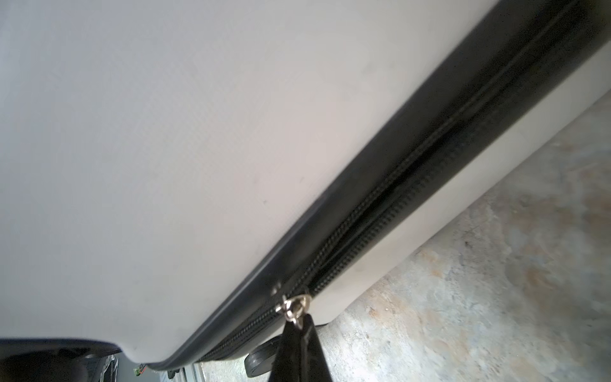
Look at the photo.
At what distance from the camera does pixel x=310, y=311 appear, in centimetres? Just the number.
14.9
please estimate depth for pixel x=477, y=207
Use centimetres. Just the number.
15.3
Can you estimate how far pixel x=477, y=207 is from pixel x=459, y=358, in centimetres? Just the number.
9.6
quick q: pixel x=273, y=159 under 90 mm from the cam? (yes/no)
yes
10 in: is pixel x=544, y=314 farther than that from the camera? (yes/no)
no
